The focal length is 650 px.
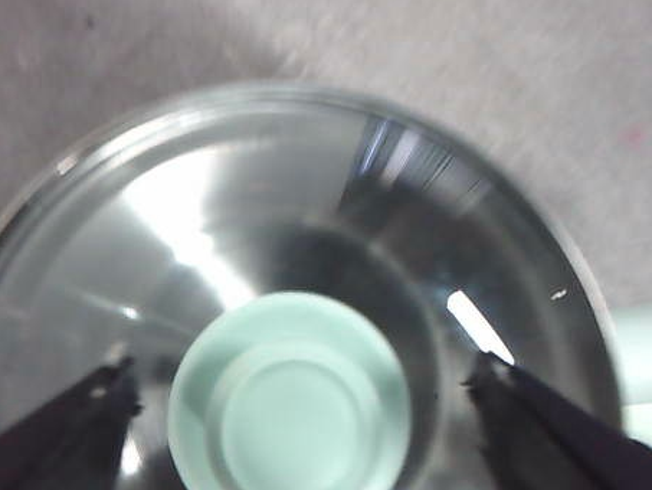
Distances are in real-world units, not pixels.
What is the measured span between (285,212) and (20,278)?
0.217 ft

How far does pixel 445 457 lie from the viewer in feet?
0.548

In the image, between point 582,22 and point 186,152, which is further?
point 582,22

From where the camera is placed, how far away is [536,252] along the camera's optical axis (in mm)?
164

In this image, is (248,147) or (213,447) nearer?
(213,447)

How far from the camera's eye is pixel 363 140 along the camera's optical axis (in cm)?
16.7

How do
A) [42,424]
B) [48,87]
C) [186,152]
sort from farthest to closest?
[48,87] → [186,152] → [42,424]

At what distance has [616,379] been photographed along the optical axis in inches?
6.18

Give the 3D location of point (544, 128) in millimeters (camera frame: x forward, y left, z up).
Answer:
(324, -108, 57)

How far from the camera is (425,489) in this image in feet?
0.545

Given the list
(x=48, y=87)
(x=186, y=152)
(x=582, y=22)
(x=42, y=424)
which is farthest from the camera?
(x=582, y=22)

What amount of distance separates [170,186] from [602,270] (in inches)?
9.13

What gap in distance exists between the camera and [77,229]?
153 mm

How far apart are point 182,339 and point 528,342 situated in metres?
0.087

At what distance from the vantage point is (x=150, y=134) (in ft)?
0.508

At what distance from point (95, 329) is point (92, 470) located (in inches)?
2.46

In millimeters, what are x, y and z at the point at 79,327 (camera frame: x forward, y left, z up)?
(159, 60, -20)

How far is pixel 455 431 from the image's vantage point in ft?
0.549

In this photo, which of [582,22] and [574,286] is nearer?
[574,286]

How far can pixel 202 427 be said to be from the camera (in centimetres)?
12.3

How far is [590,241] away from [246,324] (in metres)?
0.236

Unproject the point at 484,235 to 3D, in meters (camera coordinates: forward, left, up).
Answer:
(0.168, -0.040, 0.002)

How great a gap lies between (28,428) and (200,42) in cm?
25.8
